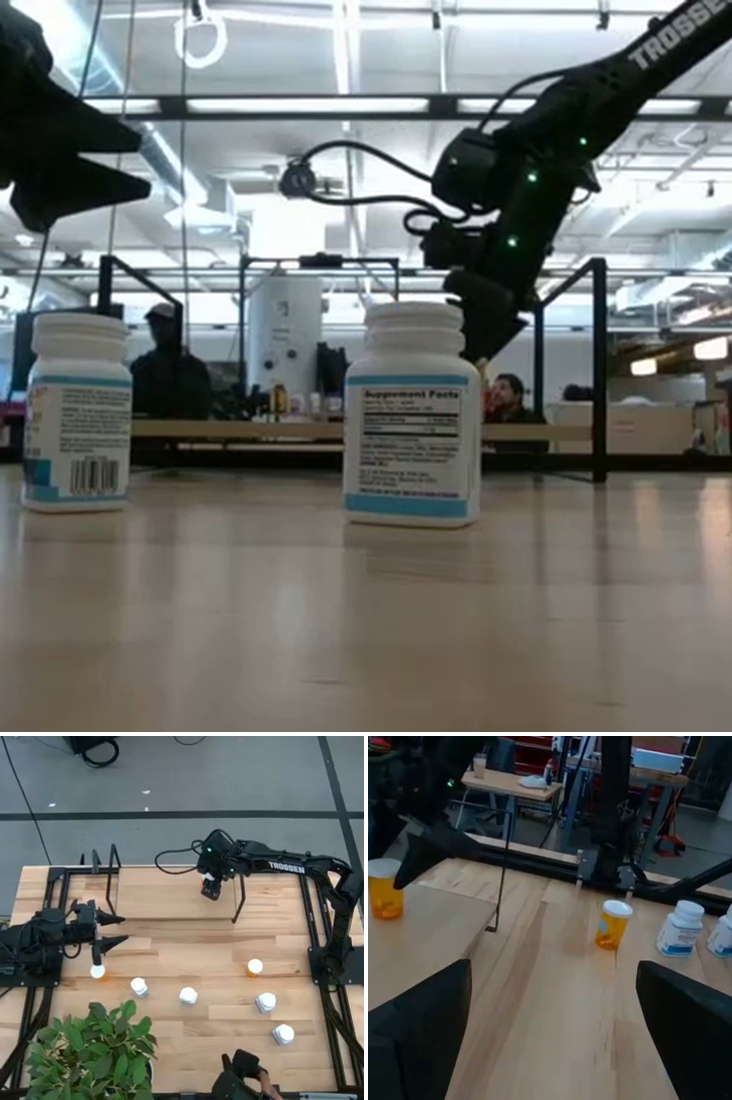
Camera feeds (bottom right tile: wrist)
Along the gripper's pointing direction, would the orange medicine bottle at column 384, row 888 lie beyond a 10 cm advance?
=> Yes.
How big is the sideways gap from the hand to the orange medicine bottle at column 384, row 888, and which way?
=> 18.6 cm to the left.
